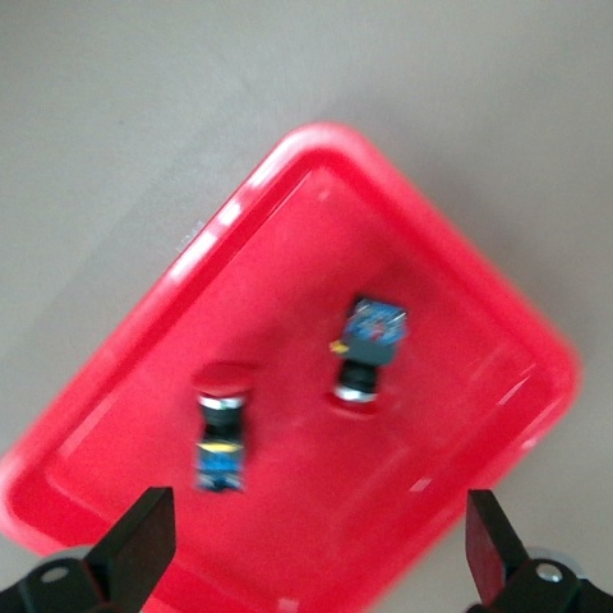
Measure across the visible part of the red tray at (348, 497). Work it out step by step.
Actual span ≈ 25.9 cm
Edges: (144, 298), (418, 555)
Span in pixels = √((418 - 144)² + (555 - 298)²) = 376 px
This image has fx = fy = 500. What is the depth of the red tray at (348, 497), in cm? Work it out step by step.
Distance from the camera = focal length · actual span / span in pixels = 500 · 25.9 / 376 = 34.4 cm
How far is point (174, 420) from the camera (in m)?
0.34
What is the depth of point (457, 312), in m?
0.35
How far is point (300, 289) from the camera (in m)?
0.33
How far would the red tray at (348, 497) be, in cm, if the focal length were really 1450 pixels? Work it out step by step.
Distance from the camera = focal length · actual span / span in pixels = 1450 · 25.9 / 376 = 99.9 cm
